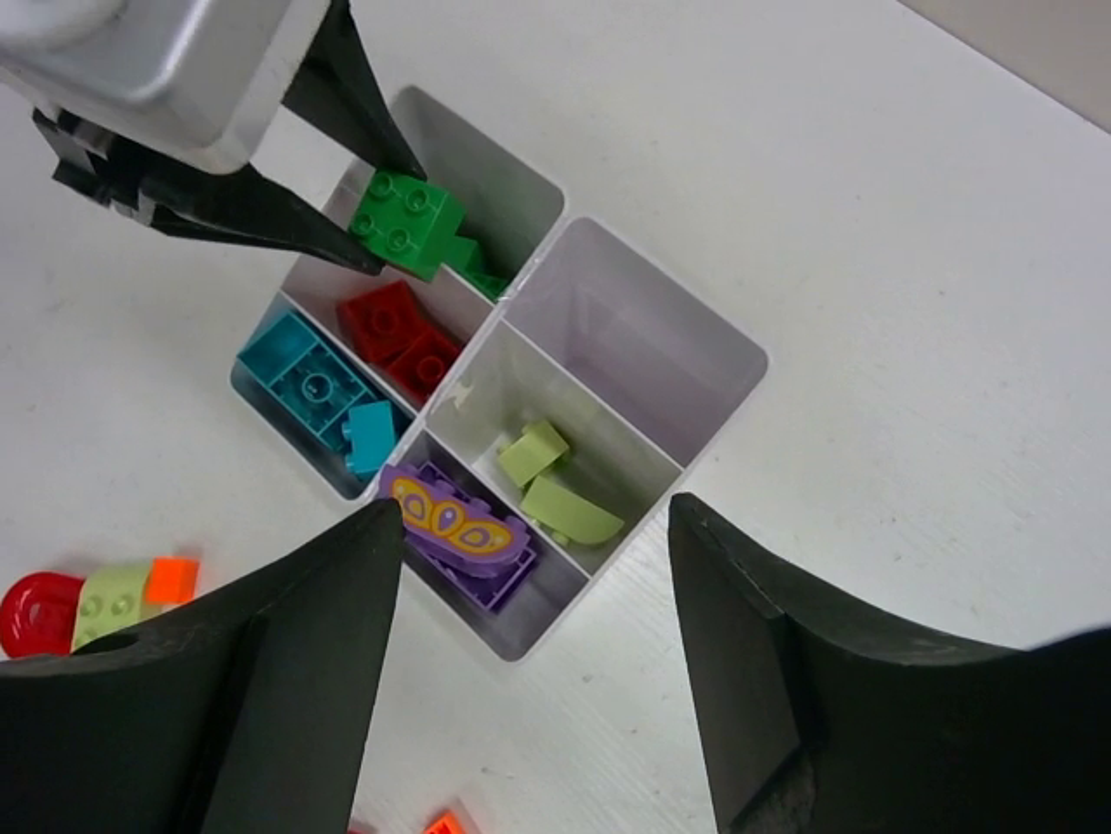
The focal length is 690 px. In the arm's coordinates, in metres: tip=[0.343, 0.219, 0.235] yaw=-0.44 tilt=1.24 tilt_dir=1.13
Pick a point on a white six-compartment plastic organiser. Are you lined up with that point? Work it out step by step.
White six-compartment plastic organiser: pixel (596, 346)
Spot straight below the gripper: (557, 597)
Error right in the picture ≈ 0.021 m
Error up in the picture ≈ 0.129 m
Picture right, in the arm's axes = (cos(yaw), sin(yaw)) = (cos(-0.44), sin(-0.44)) = (0.905, -0.426)
Picture up, in the arm's axes = (-sin(yaw), cos(yaw)) = (0.426, 0.905)
Move = error right × picture right + error up × picture up = 0.021 × (0.905, -0.426) + 0.129 × (0.426, 0.905) = (0.074, 0.108) m
New position = tip + move = (0.343, 0.219) + (0.074, 0.108) = (0.417, 0.327) m
Length of the move = √(0.074² + 0.108²) = 0.131 m
Lined up (within 0.02 m)? 0.131 ≥ 0.02, so no
